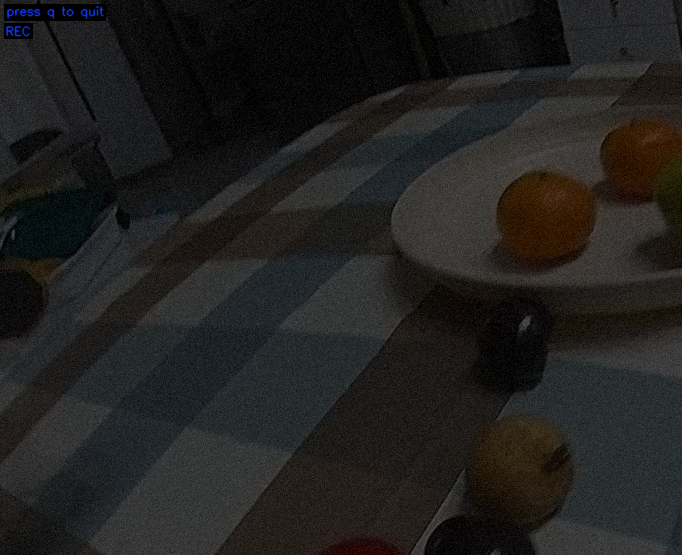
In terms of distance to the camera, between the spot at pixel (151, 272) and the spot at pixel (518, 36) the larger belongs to the spot at pixel (518, 36).
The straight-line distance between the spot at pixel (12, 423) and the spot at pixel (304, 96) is 87 inches.
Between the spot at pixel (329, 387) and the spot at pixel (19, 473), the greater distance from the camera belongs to the spot at pixel (19, 473).
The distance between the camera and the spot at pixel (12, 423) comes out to 14 inches.
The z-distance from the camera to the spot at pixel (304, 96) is 96 inches.
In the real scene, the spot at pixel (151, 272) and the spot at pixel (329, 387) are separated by 10 inches, point to point.
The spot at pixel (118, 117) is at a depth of 126 inches.
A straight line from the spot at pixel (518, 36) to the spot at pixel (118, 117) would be 83 inches long.
